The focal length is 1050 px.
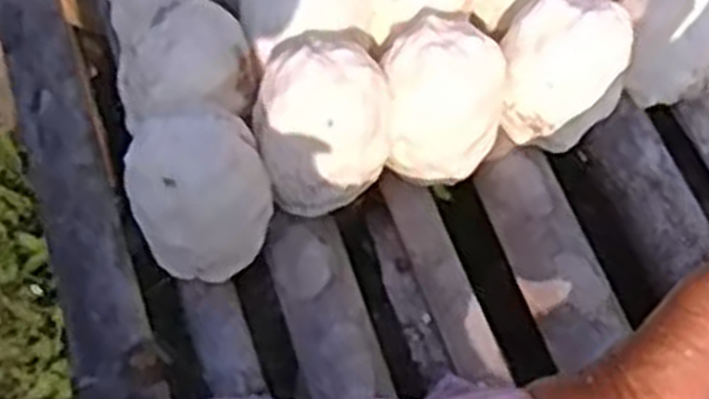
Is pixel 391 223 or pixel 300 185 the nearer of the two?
pixel 300 185

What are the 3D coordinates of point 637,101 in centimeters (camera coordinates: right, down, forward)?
(18.7, -6.5, 67.9)

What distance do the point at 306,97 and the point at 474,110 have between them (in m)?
0.107

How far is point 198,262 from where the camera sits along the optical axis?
0.618 m

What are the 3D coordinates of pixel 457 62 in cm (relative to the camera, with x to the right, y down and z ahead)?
(6.1, -8.2, 61.6)

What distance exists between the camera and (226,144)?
583 millimetres

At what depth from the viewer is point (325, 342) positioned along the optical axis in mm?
620

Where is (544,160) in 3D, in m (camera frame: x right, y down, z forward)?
(0.126, -0.026, 0.685)

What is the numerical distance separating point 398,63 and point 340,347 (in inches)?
6.74

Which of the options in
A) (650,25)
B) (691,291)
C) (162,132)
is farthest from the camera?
(650,25)

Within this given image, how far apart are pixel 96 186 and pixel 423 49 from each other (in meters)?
0.225

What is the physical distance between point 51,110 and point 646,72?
0.386m

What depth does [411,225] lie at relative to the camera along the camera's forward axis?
0.671 m

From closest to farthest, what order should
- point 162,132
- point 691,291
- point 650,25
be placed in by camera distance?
point 691,291 → point 162,132 → point 650,25

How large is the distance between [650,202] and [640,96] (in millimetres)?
72

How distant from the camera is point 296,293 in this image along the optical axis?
0.635 metres

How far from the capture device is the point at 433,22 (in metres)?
0.620

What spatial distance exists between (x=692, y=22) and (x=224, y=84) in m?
0.295

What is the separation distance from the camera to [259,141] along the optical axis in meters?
0.625

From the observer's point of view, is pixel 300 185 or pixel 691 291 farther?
pixel 300 185

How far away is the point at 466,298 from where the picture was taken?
2.108ft

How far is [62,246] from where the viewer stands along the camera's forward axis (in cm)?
64.7
